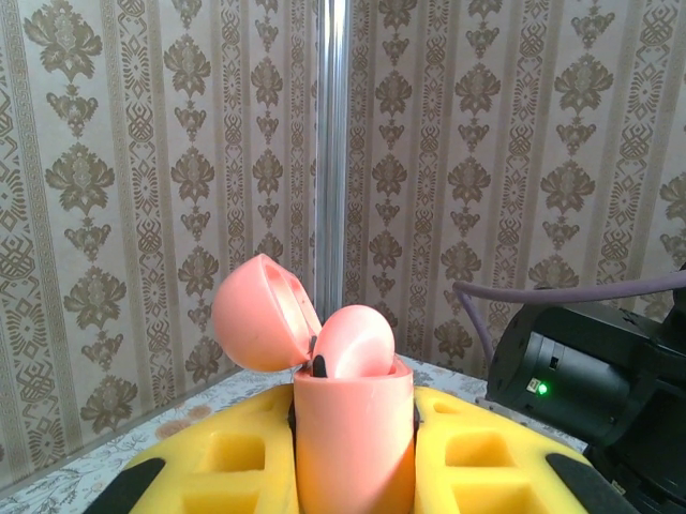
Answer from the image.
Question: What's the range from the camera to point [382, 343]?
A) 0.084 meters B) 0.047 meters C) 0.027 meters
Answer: A) 0.084 meters

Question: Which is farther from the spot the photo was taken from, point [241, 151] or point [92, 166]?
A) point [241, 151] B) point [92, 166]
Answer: A) point [241, 151]

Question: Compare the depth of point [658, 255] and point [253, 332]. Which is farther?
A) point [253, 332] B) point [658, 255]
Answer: B) point [658, 255]

